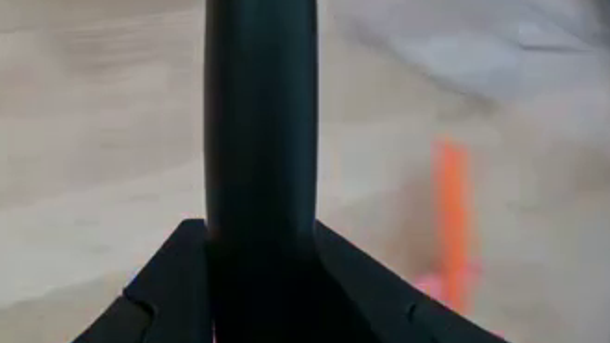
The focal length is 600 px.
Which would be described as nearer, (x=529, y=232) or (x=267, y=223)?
(x=267, y=223)

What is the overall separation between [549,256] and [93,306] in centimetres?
30.2

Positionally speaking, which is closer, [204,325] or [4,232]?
[204,325]

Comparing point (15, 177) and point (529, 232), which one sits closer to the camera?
point (15, 177)

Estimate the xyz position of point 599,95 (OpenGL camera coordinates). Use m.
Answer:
(0.224, 0.060, -0.507)

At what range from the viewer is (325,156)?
37.0 cm

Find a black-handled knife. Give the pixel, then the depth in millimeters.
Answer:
[262, 75], 75 millimeters

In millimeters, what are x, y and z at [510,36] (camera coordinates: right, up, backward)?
(151, 102, -477)

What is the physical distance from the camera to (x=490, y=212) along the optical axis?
421 millimetres

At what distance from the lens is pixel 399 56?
1.377ft

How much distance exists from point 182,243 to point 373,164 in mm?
299

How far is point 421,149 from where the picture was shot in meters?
0.41

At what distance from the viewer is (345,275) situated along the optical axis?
0.08 meters

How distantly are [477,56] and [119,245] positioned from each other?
29.2cm

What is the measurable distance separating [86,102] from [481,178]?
262 mm

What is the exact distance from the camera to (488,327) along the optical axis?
394 mm

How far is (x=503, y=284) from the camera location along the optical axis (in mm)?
408

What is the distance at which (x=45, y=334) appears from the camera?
0.27 metres
